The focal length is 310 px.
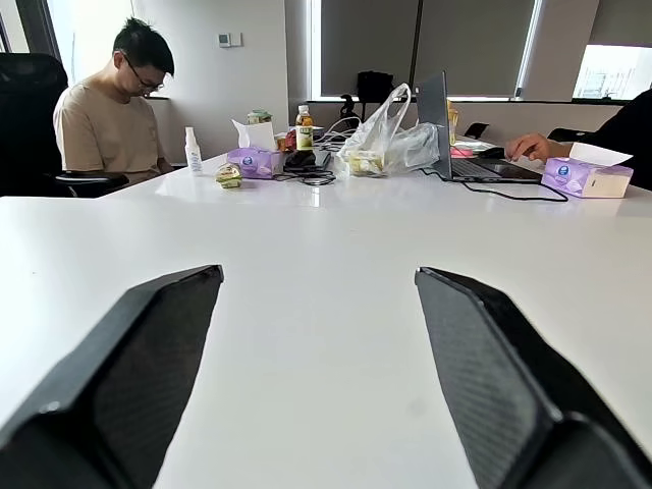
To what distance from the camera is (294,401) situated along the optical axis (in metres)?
0.197

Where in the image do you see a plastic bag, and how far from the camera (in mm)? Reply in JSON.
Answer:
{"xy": [393, 138], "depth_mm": 812}

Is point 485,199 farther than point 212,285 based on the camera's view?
Yes

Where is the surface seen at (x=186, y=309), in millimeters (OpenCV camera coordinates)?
(-36, 12, 78)

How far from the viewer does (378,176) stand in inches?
31.37

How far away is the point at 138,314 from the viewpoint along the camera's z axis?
63mm

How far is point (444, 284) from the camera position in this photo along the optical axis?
0.081 metres

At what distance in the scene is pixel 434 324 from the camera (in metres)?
0.089

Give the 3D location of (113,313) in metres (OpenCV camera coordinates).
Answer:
(-0.044, 0.011, 0.064)

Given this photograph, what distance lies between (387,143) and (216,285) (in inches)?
31.39

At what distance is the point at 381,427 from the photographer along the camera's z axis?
18.1 cm

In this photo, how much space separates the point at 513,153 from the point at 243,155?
83.3 cm

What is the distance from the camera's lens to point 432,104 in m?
0.796

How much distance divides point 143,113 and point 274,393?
1.458 metres

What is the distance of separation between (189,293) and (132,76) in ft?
4.453

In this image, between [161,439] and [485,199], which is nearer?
[161,439]

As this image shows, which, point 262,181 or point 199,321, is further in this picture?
point 262,181

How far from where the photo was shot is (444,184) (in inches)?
28.65
